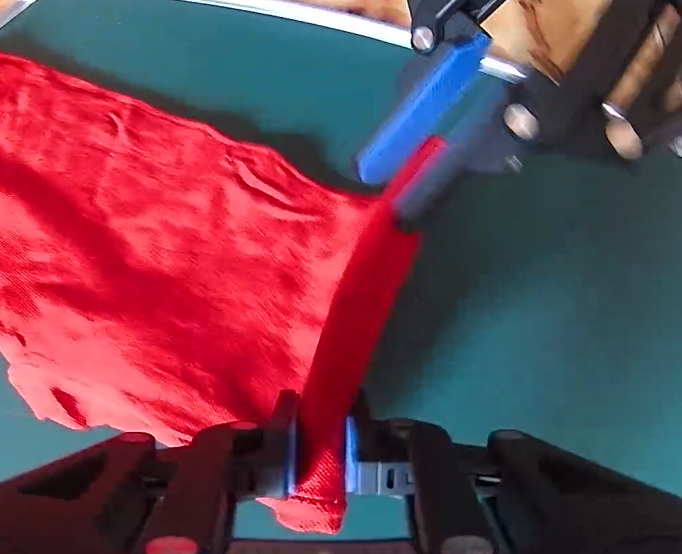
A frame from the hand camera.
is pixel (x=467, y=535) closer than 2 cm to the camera no
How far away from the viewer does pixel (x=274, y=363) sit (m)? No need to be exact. 0.19 m
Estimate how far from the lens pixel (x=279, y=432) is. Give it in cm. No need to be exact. 10 cm
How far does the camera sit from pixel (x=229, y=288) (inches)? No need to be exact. 8 in
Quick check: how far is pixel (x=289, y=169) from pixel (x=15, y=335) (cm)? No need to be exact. 14 cm
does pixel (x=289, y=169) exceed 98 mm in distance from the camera yes
